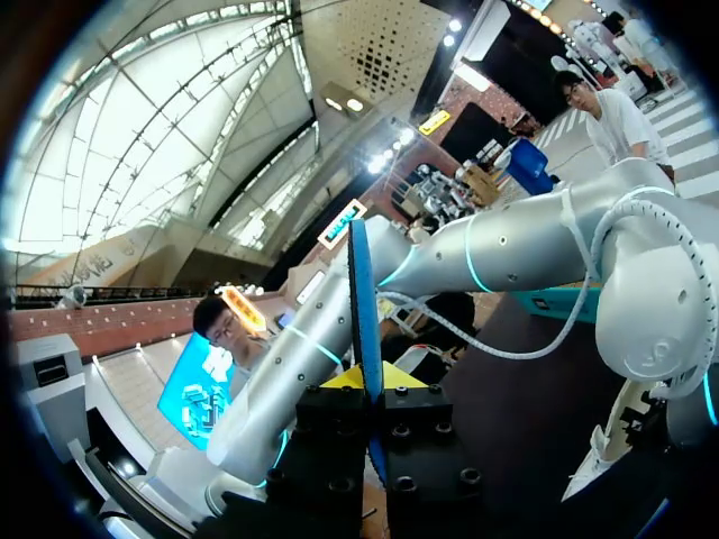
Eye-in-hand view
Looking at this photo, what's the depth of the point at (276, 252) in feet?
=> 24.0 ft
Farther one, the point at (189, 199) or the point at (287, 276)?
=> The point at (287, 276)
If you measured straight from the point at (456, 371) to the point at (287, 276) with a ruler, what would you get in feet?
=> 25.0 ft
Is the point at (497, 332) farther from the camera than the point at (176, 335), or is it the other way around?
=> The point at (176, 335)
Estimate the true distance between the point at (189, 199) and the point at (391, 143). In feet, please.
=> 18.6 ft
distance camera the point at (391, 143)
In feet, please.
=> 20.4 ft
